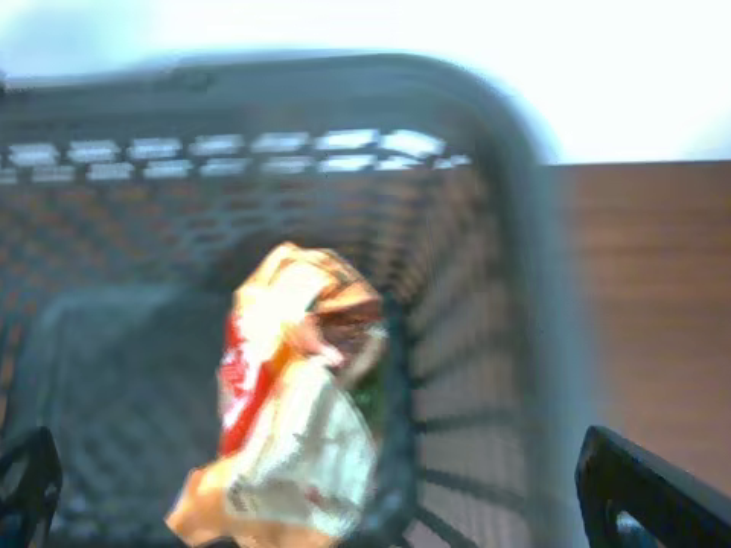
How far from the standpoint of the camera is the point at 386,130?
25.7 cm

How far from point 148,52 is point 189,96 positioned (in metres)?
0.18

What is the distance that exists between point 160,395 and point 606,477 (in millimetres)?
410

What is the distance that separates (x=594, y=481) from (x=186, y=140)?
0.24 meters

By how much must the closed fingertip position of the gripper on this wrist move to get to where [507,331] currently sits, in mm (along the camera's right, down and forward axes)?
(74, -8, 141)

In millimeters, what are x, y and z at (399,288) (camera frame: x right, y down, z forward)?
(29, 13, 437)

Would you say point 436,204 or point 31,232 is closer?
point 436,204

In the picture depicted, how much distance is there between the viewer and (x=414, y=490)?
39.0 cm

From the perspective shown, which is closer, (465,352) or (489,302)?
(489,302)

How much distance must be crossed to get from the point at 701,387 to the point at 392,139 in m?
0.38

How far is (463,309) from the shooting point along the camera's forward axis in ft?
0.98

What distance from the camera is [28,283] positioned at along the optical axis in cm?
40.7

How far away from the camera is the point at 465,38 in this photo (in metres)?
0.37

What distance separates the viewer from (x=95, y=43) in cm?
35.7

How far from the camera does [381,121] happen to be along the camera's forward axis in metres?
0.25

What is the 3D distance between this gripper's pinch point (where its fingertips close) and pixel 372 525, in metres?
0.34

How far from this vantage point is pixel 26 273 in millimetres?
398

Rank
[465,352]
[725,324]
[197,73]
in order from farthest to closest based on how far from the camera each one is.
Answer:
[725,324]
[465,352]
[197,73]

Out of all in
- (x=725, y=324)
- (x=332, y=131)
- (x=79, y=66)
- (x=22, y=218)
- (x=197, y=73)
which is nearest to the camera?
(x=197, y=73)

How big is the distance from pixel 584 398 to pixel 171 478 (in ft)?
1.14

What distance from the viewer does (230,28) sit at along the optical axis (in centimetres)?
35.0

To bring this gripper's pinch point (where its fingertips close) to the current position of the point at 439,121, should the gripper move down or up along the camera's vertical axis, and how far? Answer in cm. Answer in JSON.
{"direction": "up", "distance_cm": 11.0}

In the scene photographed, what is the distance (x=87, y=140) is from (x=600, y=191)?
0.47m

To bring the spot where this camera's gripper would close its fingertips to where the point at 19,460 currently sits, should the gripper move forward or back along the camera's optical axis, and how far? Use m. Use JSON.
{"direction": "back", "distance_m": 0.021}

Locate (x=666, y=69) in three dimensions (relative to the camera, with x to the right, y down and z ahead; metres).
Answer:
(0.229, -0.157, 0.395)

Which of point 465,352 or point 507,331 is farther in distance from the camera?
point 465,352

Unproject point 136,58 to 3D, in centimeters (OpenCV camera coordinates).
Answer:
(-17.9, -16.9, 37.0)
